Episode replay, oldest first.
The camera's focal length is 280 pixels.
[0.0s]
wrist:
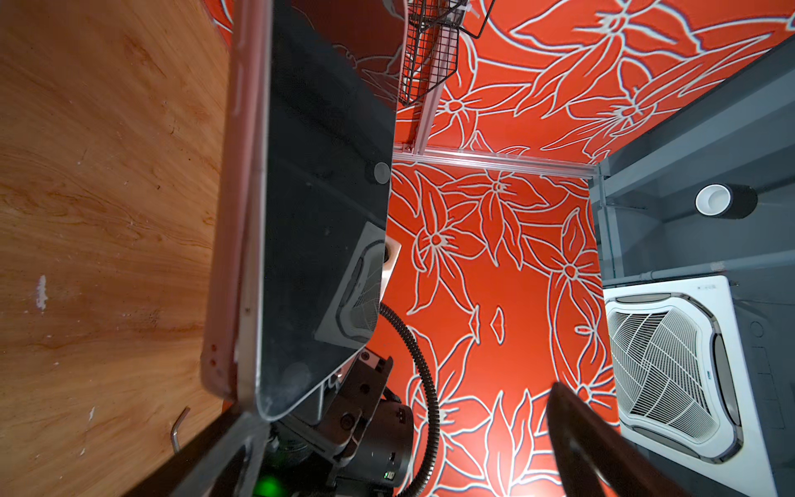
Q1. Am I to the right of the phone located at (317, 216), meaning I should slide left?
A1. yes

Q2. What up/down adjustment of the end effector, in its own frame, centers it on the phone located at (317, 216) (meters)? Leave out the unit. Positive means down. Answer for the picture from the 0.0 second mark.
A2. -0.053

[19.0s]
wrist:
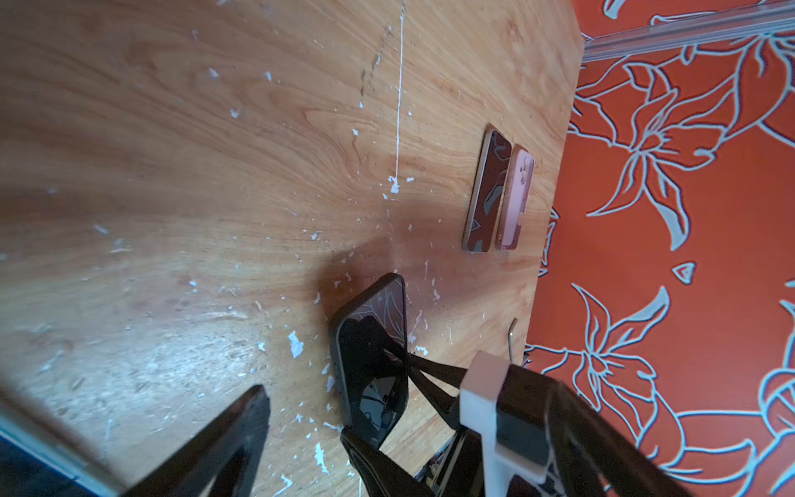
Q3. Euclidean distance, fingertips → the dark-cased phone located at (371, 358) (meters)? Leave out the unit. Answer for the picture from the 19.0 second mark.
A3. 0.131

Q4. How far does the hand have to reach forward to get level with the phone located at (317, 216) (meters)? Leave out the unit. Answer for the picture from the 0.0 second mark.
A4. 0.025

